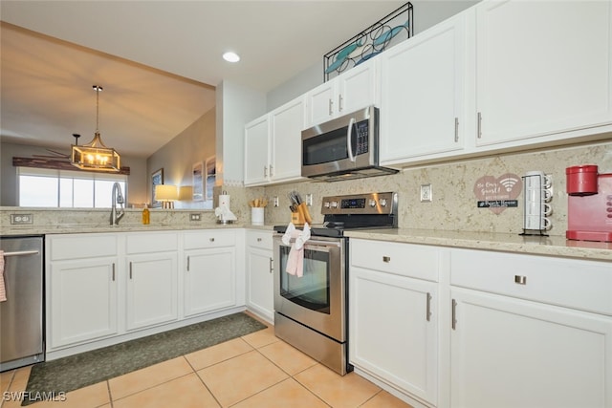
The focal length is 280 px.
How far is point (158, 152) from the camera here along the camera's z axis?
7125mm

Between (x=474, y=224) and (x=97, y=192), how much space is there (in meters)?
8.58

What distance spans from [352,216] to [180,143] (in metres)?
4.69

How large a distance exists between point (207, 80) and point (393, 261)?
113 inches

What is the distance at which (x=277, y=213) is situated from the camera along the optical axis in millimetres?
3314

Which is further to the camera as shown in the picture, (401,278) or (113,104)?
(113,104)

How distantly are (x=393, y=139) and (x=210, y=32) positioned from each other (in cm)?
179

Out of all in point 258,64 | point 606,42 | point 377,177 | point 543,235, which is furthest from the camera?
point 258,64

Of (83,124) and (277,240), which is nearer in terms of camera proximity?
(277,240)

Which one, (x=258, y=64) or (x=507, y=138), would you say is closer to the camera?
(x=507, y=138)

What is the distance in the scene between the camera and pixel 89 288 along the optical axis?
6.67 ft

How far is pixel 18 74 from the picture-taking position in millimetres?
3303

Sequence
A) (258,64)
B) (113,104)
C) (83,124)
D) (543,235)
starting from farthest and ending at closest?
(83,124), (113,104), (258,64), (543,235)

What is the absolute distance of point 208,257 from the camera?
262cm

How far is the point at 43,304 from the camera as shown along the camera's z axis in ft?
6.16

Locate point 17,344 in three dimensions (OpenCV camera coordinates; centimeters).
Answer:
(-184, 90, 180)

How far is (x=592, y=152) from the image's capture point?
1.31 m

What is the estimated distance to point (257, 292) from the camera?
8.69ft

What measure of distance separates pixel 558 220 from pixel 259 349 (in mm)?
1983

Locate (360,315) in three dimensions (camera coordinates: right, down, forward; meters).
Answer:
(0.32, 0.66, 1.67)

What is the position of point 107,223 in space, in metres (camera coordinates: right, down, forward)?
(-1.77, 0.17, 2.53)

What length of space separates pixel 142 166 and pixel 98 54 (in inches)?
221

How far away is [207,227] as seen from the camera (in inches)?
102
